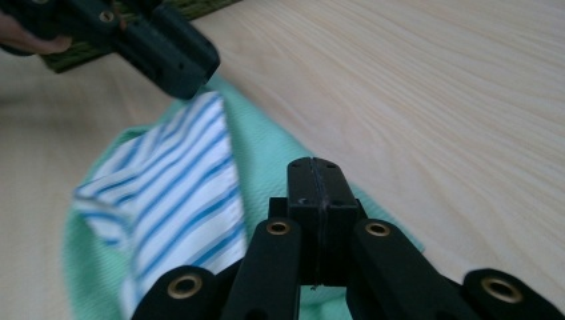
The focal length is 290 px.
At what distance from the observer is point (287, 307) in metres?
0.048

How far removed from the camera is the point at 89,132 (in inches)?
8.48

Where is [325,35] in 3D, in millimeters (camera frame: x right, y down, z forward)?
(39, -112, 260)

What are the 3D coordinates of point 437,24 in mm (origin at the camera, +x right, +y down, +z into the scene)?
(138, -120, 254)

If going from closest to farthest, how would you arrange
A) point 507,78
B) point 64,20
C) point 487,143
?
point 64,20
point 487,143
point 507,78

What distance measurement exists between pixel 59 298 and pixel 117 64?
0.205 meters

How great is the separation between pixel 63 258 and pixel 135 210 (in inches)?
1.64

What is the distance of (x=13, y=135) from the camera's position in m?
0.224

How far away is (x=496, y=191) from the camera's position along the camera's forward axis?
0.155m

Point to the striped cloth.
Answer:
[177, 187]

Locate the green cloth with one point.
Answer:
(267, 160)

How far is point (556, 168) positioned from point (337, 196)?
0.526 ft

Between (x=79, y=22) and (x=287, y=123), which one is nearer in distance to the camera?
(x=79, y=22)

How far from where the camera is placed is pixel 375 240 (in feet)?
0.212

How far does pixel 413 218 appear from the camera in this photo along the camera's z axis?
0.151 m

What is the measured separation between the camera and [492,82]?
20.5 centimetres

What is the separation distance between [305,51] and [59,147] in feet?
0.673

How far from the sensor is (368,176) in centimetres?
16.8

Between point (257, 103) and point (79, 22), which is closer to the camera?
point (79, 22)
